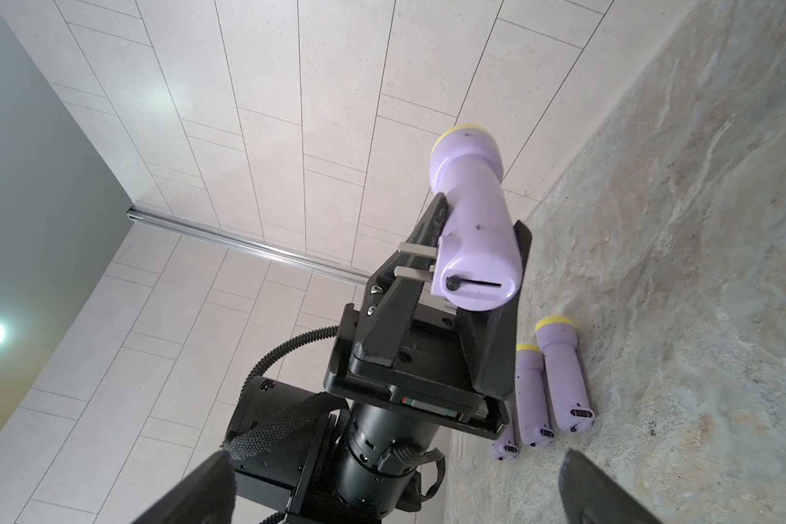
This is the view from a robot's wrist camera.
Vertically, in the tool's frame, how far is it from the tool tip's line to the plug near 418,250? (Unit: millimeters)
That's 31 mm up, gripper frame.
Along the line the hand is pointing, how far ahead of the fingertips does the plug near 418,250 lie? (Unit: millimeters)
It's 75 mm.
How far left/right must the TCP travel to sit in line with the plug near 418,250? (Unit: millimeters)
Maybe 11 mm right.
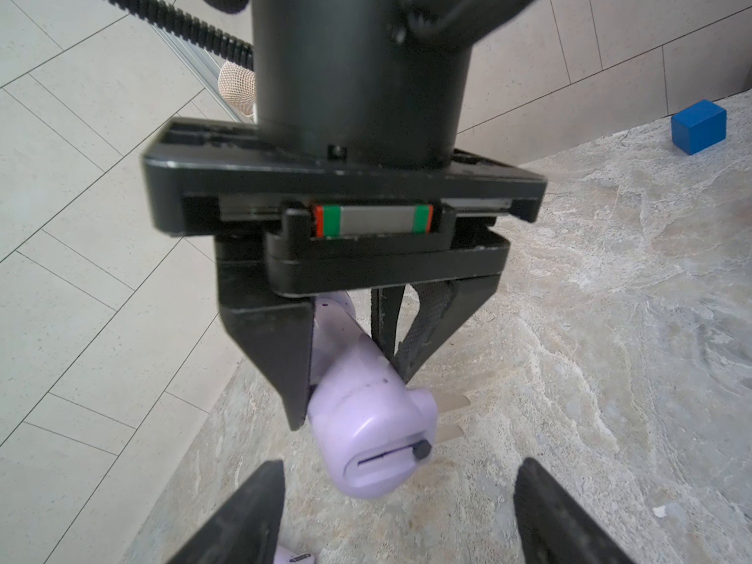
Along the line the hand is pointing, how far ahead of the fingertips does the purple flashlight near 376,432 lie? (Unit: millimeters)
It's 12 mm.
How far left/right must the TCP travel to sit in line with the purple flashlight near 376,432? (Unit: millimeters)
Maybe 8 mm left.
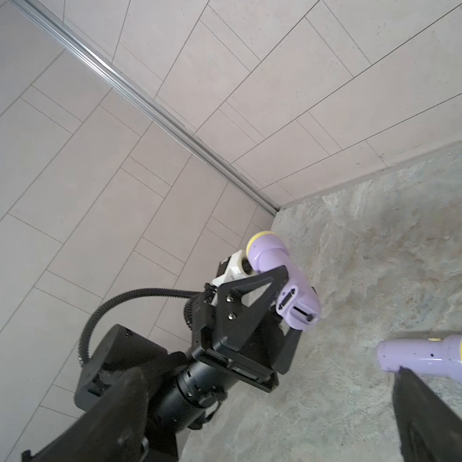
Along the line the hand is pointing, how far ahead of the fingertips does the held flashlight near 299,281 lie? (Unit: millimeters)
It's 169 mm.
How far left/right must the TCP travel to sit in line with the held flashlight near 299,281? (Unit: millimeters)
Maybe 31 mm right.
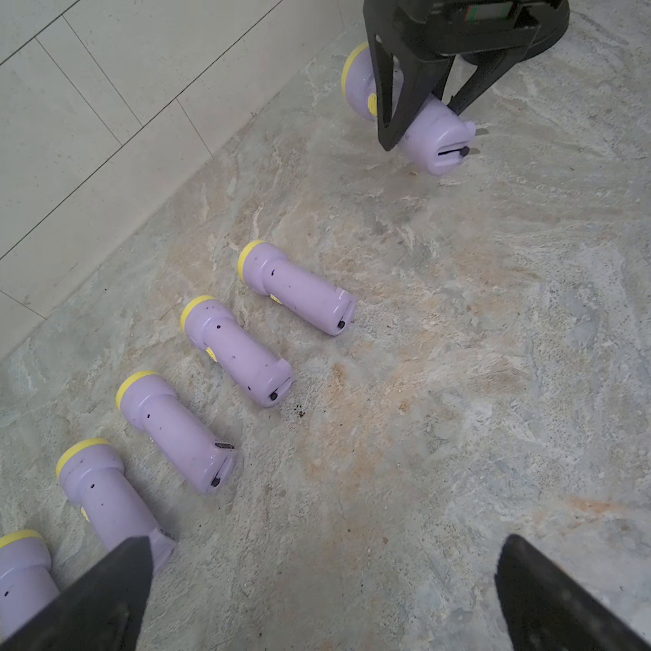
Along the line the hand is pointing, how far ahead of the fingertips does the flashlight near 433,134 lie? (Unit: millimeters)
It's 226 mm.
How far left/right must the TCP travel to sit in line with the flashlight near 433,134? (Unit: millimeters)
Maybe 75 mm right.
